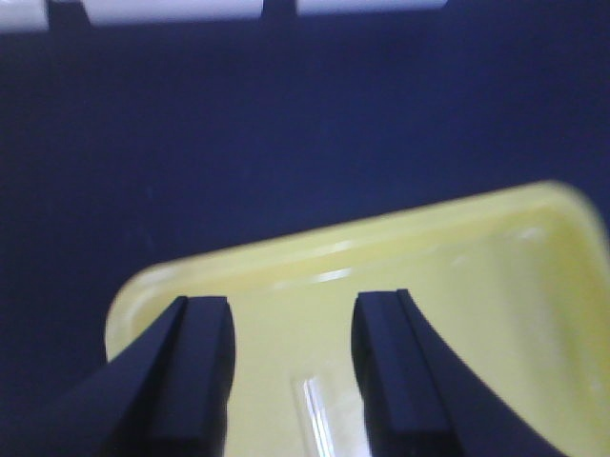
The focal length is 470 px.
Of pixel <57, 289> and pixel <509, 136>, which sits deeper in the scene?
pixel <509, 136>

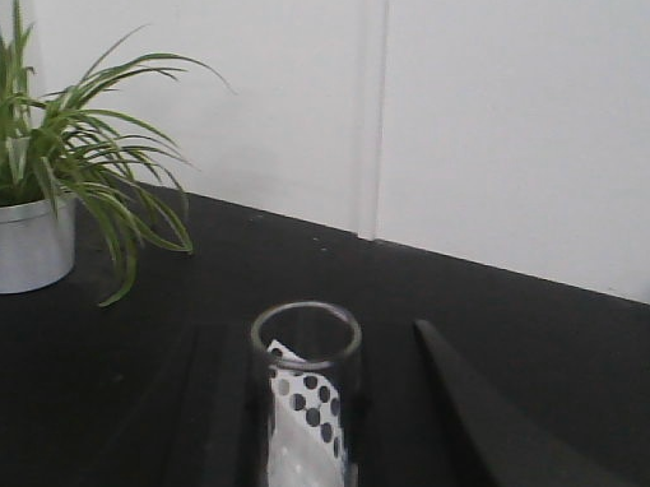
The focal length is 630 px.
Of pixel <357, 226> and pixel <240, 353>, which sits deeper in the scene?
pixel <357, 226>

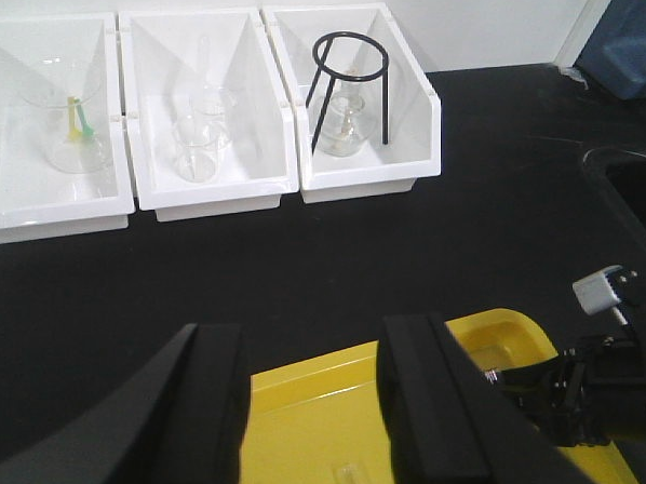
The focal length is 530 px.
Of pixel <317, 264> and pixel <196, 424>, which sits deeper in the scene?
pixel <317, 264>

